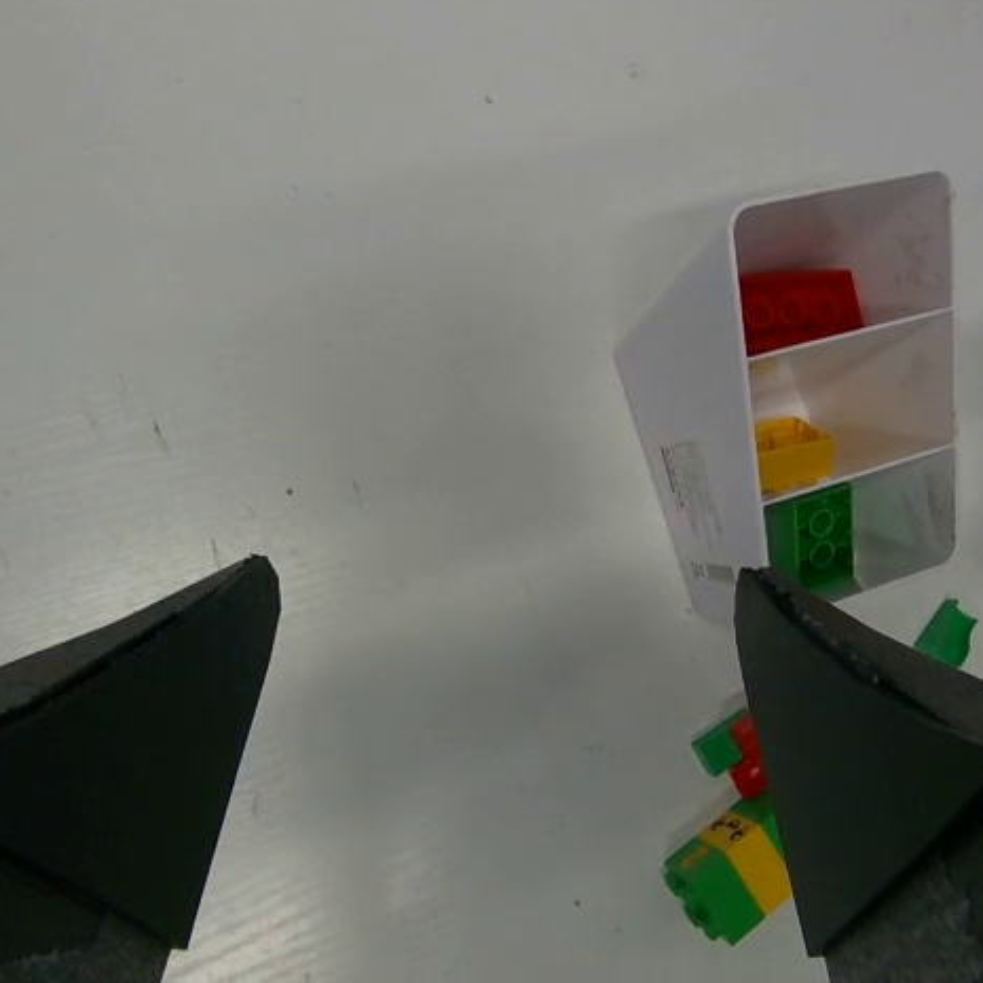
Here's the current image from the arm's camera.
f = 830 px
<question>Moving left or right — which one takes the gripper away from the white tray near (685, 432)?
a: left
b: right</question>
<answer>a</answer>
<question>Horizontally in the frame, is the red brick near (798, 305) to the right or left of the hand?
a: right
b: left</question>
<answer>a</answer>
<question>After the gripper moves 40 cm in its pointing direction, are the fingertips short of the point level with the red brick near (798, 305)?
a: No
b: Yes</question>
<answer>a</answer>
